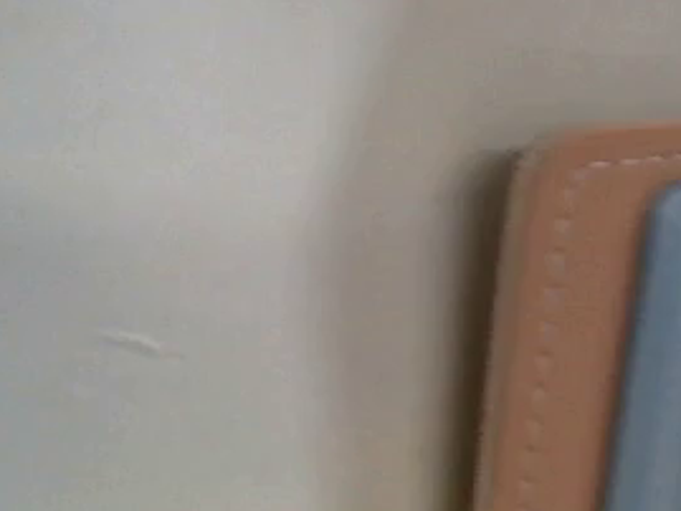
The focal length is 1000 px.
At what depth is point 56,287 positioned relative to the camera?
67 millimetres

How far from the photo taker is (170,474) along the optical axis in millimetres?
74

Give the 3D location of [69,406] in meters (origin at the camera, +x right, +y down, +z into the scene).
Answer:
(-0.018, 0.010, 0.069)

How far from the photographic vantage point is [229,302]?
0.073 meters

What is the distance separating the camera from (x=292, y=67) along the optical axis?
7.0 cm

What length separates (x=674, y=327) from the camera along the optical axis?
80mm

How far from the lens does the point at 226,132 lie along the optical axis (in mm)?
69

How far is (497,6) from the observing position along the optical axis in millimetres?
77

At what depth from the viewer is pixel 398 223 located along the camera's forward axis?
0.254 ft

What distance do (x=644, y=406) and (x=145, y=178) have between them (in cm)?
4.5

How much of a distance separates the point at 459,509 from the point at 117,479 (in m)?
0.032

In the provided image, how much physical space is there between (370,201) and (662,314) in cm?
2.6

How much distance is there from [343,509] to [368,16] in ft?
0.129

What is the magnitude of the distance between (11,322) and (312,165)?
0.075ft

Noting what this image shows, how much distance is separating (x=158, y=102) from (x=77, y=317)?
0.015 meters

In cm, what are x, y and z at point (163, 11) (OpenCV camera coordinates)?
(-1.1, -1.5, 6.6)

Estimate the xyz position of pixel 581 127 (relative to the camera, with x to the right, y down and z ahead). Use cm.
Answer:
(2.0, -1.0, 8.1)

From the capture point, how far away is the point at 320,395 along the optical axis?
78mm
